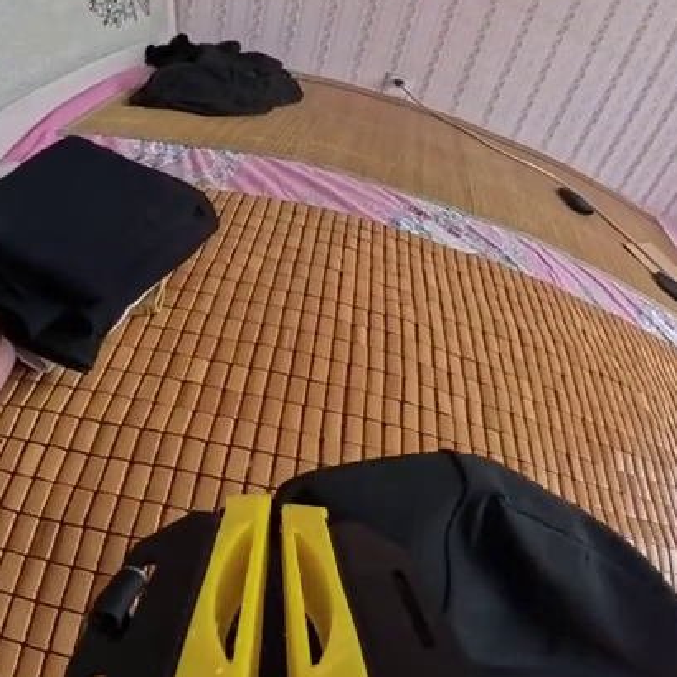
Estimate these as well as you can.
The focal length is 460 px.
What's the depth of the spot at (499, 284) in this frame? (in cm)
101.8 centimetres

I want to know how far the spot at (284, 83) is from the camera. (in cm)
164.1 centimetres

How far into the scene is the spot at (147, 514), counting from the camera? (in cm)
45.3 centimetres

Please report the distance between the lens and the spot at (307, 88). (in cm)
178.0 centimetres

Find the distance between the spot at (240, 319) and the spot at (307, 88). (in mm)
1442 millimetres

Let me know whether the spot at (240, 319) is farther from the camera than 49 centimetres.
yes

